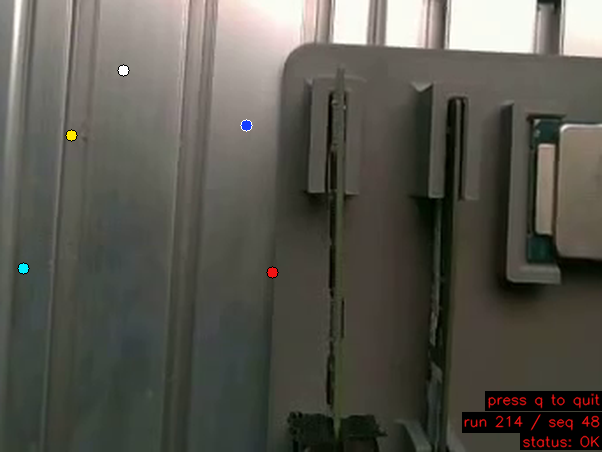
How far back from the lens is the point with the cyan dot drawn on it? 9.3 inches.
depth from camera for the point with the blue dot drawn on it 9.2 inches.
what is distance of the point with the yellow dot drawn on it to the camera 9.2 inches.
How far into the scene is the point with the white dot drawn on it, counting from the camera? 9.2 inches.
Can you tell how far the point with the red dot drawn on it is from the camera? 9.3 inches.
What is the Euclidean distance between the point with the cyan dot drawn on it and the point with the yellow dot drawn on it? 1.9 inches.
